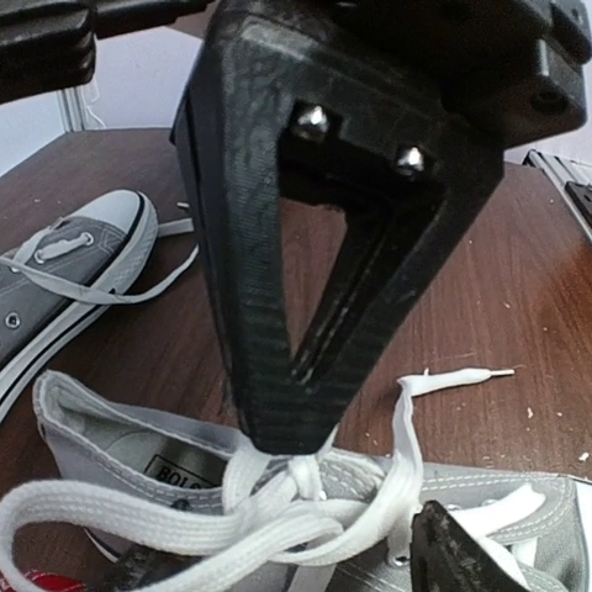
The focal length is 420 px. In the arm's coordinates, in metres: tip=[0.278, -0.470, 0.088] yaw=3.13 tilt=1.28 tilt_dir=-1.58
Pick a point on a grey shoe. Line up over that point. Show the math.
Grey shoe: at (15, 307)
Spot straight below the gripper: (306, 523)
Error right in the picture: about -0.156 m
Error up in the picture: about 0.105 m
Picture right, in the arm's axes = (cos(yaw), sin(yaw)) = (cos(3.13), sin(3.13)) = (-1.000, 0.012)
Picture up, in the arm's axes = (-sin(yaw), cos(yaw)) = (-0.012, -1.000)
Move = error right * picture right + error up * picture up = -0.156 * (-1.000, 0.012) + 0.105 * (-0.012, -1.000) = (0.155, -0.107) m
New position = tip + move = (0.278, -0.470) + (0.155, -0.107) = (0.433, -0.577) m
Length of the move = sqrt(0.155^2 + (-0.107)^2) = 0.188 m
Lined up already (within 0.02 m)? 0.188 >= 0.02, so no
